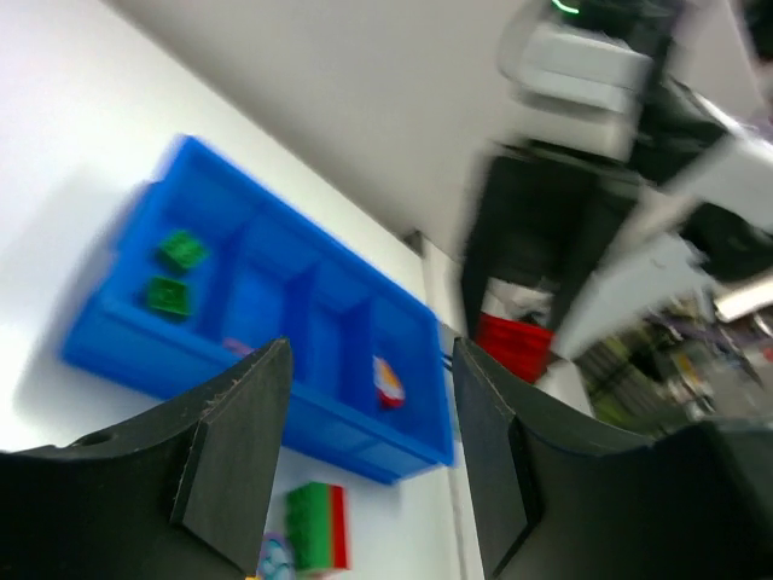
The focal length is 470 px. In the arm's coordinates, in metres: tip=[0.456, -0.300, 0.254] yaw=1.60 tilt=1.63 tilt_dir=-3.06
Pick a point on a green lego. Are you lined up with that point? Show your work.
Green lego: pixel (181, 253)
Going straight down, the gripper lands at: (80, 541)
Offset right in the image ≈ -0.021 m (measured parallel to the ground, though from here the point appears right of the landing spot)
Offset up in the image ≈ 0.222 m
Image right, in the arm's axes = (cos(yaw), sin(yaw)) = (cos(1.60), sin(1.60)) = (-0.029, 1.000)
Image up, in the arm's axes = (-sin(yaw), cos(yaw)) = (-1.000, -0.029)
Move = offset right × image right + offset up × image up = -0.021 × (-0.029, 1.000) + 0.222 × (-1.000, -0.029) = (-0.221, -0.027) m
New position = tip + move = (0.456, -0.300) + (-0.221, -0.027) = (0.235, -0.327) m
Length of the move = √((-0.221)² + (-0.027)²) = 0.223 m
Lined up (within 0.02 m)? 0.223 ≥ 0.02, so no
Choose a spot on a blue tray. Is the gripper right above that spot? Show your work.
Blue tray: pixel (274, 277)
Going straight down, the gripper lands at: (80, 541)
Offset right in the image ≈ 0.079 m
Offset up in the image ≈ 0.281 m
Image right, in the arm's axes = (cos(yaw), sin(yaw)) = (cos(1.60), sin(1.60)) = (-0.029, 1.000)
Image up, in the arm's axes = (-sin(yaw), cos(yaw)) = (-1.000, -0.029)
Move = offset right × image right + offset up × image up = 0.079 × (-0.029, 1.000) + 0.281 × (-1.000, -0.029) = (-0.283, 0.071) m
New position = tip + move = (0.456, -0.300) + (-0.283, 0.071) = (0.173, -0.229) m
Length of the move = √((-0.283)² + 0.071²) = 0.292 m
Lined up (within 0.02 m)? 0.292 ≥ 0.02, so no
